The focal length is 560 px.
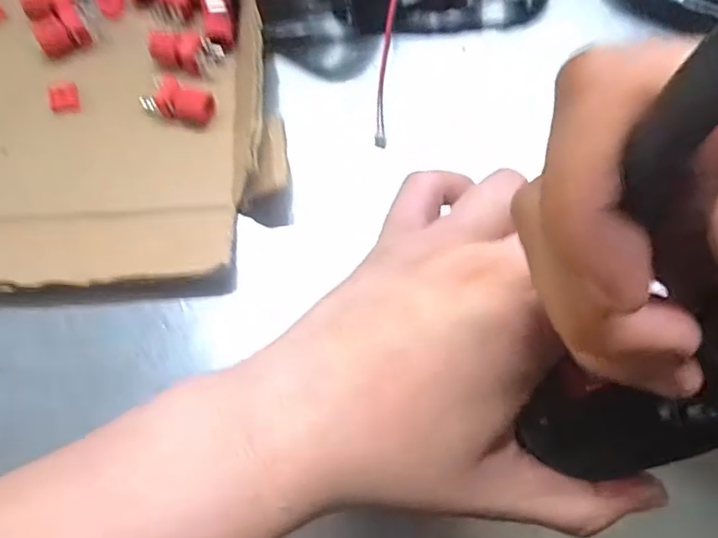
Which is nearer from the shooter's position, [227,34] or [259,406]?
[259,406]

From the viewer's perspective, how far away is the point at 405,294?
187mm

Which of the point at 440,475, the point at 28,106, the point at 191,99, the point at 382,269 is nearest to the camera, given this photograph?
the point at 440,475

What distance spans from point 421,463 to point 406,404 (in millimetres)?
18

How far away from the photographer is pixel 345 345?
0.591 ft

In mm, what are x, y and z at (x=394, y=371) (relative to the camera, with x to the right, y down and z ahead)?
(11, 32, 172)

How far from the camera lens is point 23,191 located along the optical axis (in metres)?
0.269

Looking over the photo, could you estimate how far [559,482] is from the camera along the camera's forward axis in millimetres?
178

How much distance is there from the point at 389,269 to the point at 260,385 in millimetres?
59

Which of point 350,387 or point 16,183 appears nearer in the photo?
point 350,387

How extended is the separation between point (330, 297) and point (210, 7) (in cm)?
16.7

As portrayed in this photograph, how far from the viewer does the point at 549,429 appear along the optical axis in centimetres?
19.4

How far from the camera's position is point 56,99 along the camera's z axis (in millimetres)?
263

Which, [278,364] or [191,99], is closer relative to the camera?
[278,364]

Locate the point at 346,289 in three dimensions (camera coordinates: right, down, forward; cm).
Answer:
(-0.4, 0.7, 19.8)

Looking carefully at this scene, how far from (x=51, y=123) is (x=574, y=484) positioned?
11.37 inches

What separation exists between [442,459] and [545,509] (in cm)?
4.0

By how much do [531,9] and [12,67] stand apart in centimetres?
27.3

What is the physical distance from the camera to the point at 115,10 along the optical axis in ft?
0.924

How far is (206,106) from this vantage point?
0.832 ft

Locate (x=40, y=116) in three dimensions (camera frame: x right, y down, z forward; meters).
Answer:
(-0.163, -0.078, 0.285)

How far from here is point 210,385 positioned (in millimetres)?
181

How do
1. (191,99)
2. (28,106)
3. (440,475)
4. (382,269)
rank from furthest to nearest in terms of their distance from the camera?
(28,106) → (191,99) → (382,269) → (440,475)
